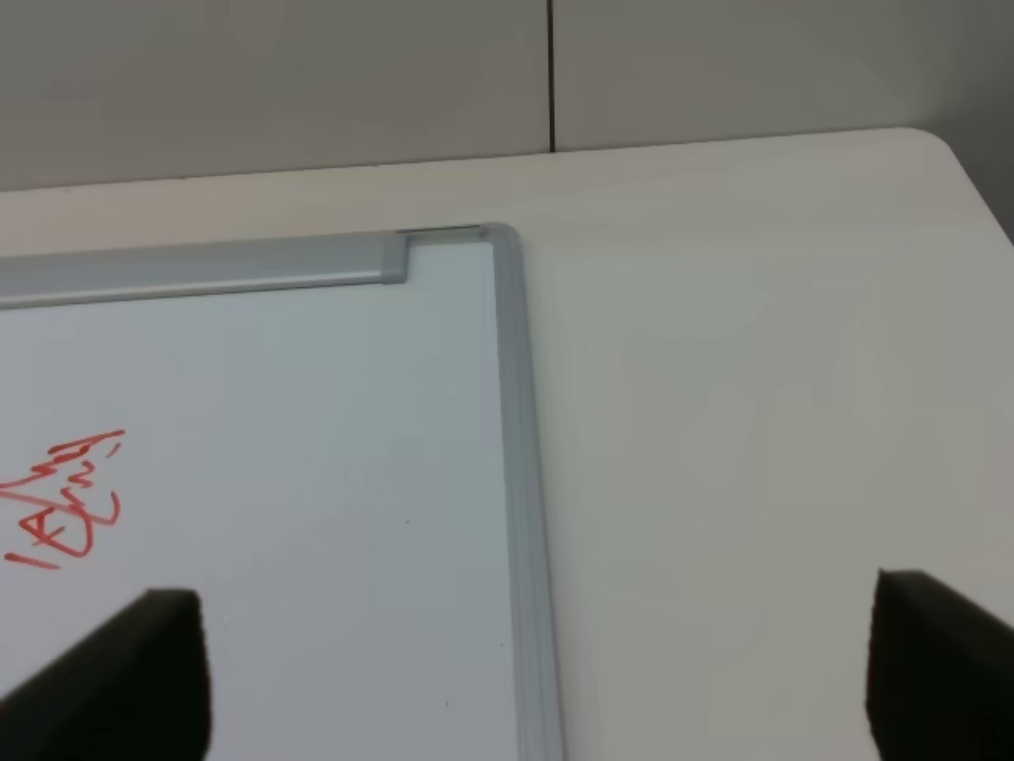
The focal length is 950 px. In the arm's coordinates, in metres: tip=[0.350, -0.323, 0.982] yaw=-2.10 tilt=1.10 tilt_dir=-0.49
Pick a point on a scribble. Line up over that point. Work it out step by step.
Scribble: pixel (64, 500)
Spot straight below the gripper: below the picture
Error right in the picture ≈ -0.248 m
Error up in the picture ≈ 0.219 m
Picture right, in the arm's axes = (cos(yaw), sin(yaw)) = (cos(-2.10), sin(-2.10)) = (-0.505, -0.863)
Picture up, in the arm's axes = (-sin(yaw), cos(yaw)) = (0.863, -0.505)
Move = error right × picture right + error up × picture up = -0.248 × (-0.505, -0.863) + 0.219 × (0.863, -0.505) = (0.314, 0.103) m
New position = tip + move = (0.350, -0.323) + (0.314, 0.103) = (0.664, -0.220) m
Length of the move = √(0.314² + 0.103²) = 0.330 m
Lined up before the move (within 0.02 m)? 0.330 ≥ 0.02, so no
